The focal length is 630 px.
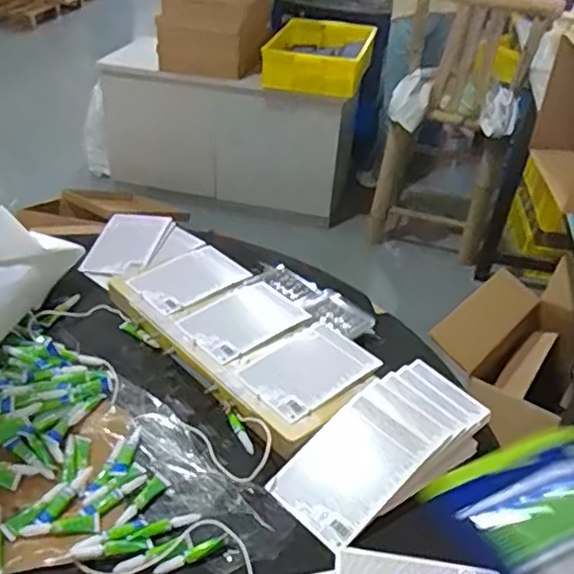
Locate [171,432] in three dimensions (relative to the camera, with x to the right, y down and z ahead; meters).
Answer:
(-0.145, 0.183, 0.765)

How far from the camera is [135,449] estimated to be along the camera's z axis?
729 millimetres

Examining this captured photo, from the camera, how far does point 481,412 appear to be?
2.501 feet

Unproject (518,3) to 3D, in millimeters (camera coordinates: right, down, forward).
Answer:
(719, -884, 2107)

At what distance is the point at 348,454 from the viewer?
72.2 cm

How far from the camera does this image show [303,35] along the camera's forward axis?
2735mm

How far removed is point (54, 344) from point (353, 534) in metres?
0.47

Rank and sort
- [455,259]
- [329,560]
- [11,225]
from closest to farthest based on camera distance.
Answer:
1. [329,560]
2. [11,225]
3. [455,259]

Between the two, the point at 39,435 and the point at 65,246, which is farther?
the point at 65,246

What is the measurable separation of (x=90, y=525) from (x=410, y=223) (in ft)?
7.80

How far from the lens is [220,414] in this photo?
79.3cm

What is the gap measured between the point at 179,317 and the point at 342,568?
0.43 meters

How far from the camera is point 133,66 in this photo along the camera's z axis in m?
2.54

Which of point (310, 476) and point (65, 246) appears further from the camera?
point (65, 246)

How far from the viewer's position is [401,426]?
2.424 ft

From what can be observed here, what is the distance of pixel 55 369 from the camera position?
0.81 m

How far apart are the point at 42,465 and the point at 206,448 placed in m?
0.19

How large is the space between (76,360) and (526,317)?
119.0 cm

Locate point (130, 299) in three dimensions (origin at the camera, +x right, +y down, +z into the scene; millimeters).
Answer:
(-237, 20, 932)

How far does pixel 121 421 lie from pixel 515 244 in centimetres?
223.5

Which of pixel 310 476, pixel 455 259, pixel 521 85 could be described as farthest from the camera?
pixel 455 259

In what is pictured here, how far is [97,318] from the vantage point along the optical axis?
947mm
